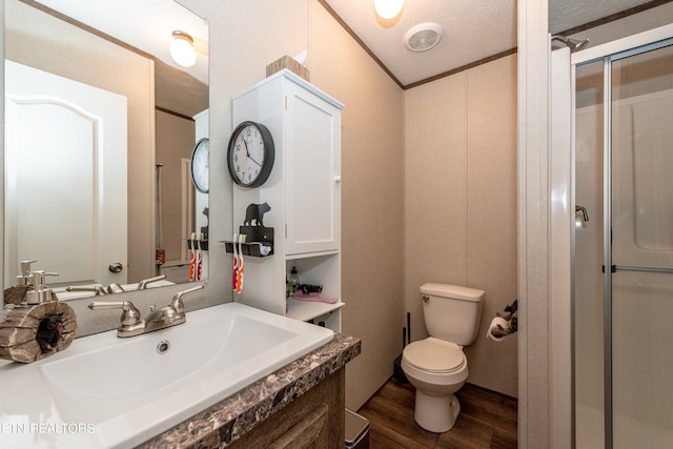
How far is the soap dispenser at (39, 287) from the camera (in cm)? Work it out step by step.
Endpoints: (38, 270), (38, 304)
True size: about 7.9 cm
Size in pixels = 304 - 270 = 34 px
Focal length: about 270 px
Depth = focal length * true size / size in pixels = 270 * 7.9 / 34 = 62.7 cm
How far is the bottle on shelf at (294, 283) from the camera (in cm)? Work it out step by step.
Endpoints: (293, 265), (293, 296)
True size: about 15.4 cm
Size in pixels = 296 - 265 = 31 px
Depth = focal length * true size / size in pixels = 270 * 15.4 / 31 = 134.1 cm
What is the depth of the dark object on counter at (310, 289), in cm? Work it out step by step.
Endpoints: (297, 288), (322, 289)
True size: about 11.8 cm
Size in pixels = sqrt((322 - 297)^2 + (289 - 288)^2) = 25 px
Depth = focal length * true size / size in pixels = 270 * 11.8 / 25 = 127.4 cm
